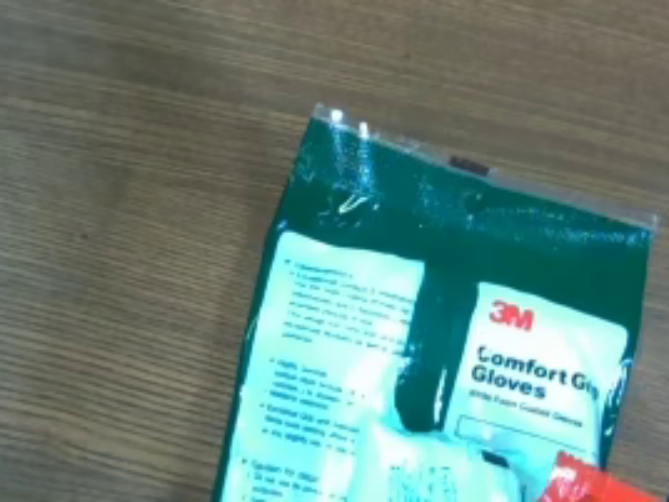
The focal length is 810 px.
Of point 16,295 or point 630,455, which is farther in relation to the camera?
point 630,455

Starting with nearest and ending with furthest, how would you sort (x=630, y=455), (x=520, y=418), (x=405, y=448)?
(x=405, y=448), (x=520, y=418), (x=630, y=455)

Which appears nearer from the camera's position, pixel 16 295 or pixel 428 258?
pixel 16 295

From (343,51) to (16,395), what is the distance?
173 millimetres

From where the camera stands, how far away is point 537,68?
0.330 m

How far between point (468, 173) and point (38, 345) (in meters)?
0.163

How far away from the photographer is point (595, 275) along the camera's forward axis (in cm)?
30.6

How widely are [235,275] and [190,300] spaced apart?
1.8cm

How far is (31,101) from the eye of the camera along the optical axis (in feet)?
0.910

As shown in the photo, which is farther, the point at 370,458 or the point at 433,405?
the point at 433,405

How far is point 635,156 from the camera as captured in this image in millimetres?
333

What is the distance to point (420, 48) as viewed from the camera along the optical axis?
31.9 centimetres

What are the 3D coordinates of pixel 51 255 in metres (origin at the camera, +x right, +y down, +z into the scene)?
(-0.098, 0.002, 0.271)

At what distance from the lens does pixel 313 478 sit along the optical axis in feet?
0.865

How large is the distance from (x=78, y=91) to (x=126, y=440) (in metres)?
0.124

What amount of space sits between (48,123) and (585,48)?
0.214 metres

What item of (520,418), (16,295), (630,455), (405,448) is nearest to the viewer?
(405,448)

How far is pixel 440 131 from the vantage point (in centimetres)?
31.5

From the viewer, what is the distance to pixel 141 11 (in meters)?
0.293

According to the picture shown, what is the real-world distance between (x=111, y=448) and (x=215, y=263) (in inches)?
2.82

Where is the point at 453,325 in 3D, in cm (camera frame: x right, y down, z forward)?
(4.0, 2.6, 28.6)

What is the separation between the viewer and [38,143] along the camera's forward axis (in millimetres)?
276

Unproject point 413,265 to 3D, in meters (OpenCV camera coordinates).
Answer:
(0.027, 0.005, 0.287)
